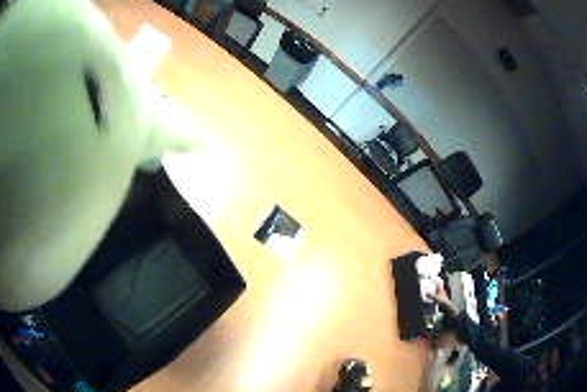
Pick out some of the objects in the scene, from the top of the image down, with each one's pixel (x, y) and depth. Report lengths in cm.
- black office chair: [393, 147], 240.8 cm
- black office chair: [460, 175], 89.2 cm

